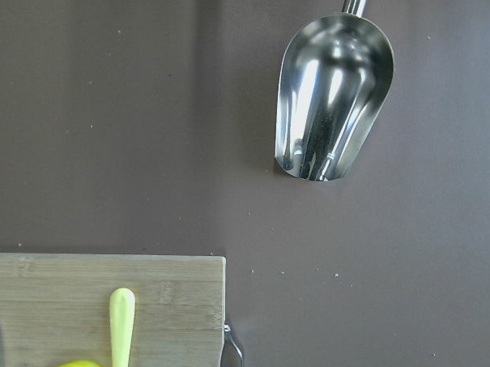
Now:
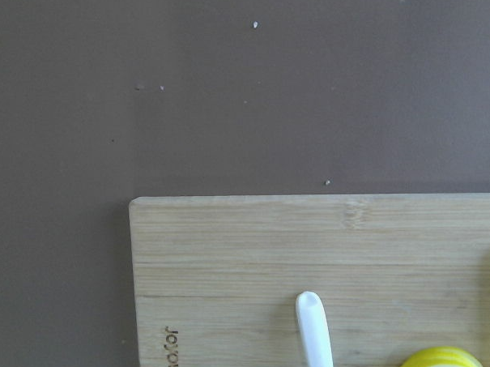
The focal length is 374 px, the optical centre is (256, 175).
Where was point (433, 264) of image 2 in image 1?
[74, 301]
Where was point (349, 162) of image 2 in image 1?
[34, 231]
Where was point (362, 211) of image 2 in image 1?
[28, 265]
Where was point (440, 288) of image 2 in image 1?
[78, 318]
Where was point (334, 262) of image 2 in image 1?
[10, 300]
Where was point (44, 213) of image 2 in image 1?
out of view
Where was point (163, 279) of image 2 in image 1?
out of view
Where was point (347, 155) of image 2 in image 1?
[32, 226]
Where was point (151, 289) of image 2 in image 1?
out of view
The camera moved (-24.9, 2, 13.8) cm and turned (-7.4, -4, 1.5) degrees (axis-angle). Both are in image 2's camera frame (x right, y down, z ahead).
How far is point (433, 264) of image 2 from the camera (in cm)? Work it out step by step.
Same point in image 1: (74, 301)
Lens distortion: small
Without the rotation = (74, 301) rotated by (7.4, 4, -1.5) degrees = (113, 250)
Disparity in x = 113 − 433 = -320 px
Pixels from centre = 113 − 256 = -143 px
Depth = (focal length × move right − pixels from centre × move ahead) ÷ disparity = (374 × (-24.9) − (-143) × 13.8) ÷ (-320) = (-9312.6 − (-1973.4)) ÷ (-320) = -7339.2 ÷ (-320) = 22.9 cm
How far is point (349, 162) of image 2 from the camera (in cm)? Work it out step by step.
Same point in image 1: (34, 231)
Lens distortion: small
Without the rotation = (34, 231) rotated by (7.4, 4, -1.5) degrees = (71, 186)
Disparity in x = 71 − 349 = -278 px
Pixels from centre = 71 − 256 = -185 px
Depth = (focal length × move right − pixels from centre × move ahead) ÷ disparity = (374 × (-24.9) − (-185) × 13.8) ÷ (-278) = (-9312.6 − (-2553)) ÷ (-278) = -6759.6 ÷ (-278) = 24.3 cm
